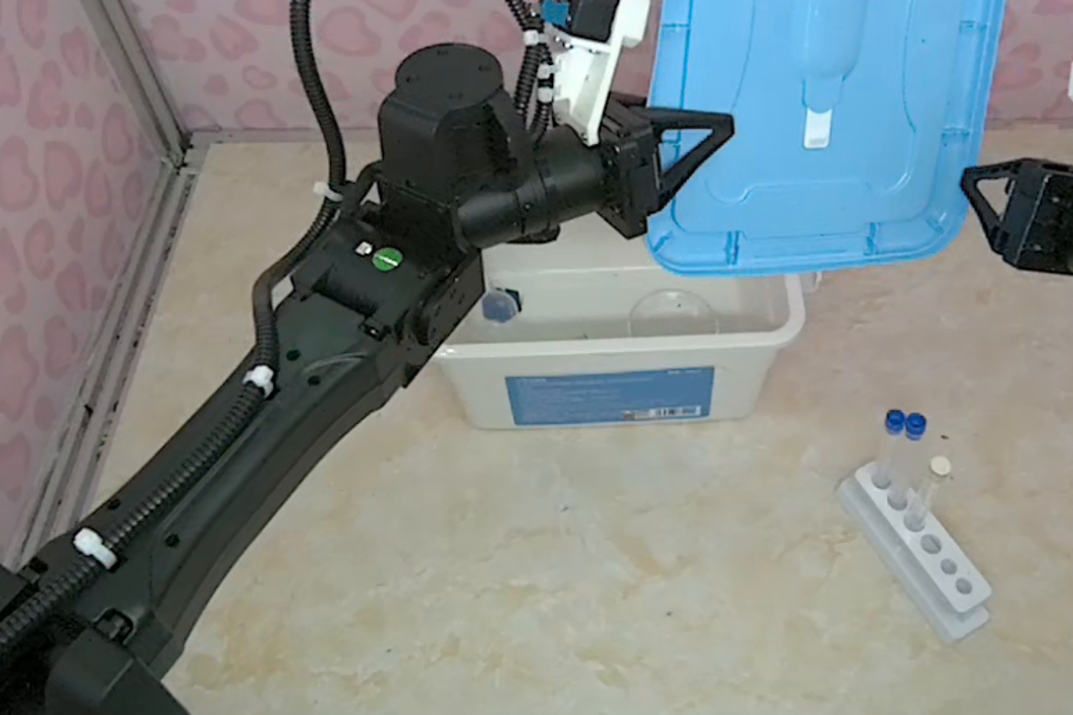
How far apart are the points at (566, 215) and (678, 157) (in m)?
0.10
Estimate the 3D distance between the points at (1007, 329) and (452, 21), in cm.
67.3
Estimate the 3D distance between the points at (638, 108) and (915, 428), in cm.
36.4
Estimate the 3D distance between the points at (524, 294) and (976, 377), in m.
0.46
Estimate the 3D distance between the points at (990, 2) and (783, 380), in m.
0.45
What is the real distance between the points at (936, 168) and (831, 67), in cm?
12.0
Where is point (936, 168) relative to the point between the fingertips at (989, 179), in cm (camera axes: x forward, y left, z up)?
-0.8, 4.0, 0.8
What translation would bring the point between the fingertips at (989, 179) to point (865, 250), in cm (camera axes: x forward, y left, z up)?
-0.8, 9.1, -5.1
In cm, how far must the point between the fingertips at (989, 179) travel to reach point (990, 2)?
12.7
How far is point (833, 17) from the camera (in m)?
0.67
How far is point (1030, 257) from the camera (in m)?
0.65
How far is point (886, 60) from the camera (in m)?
0.69
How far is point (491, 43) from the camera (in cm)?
117.2
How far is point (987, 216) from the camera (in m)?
0.70
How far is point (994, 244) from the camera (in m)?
0.68
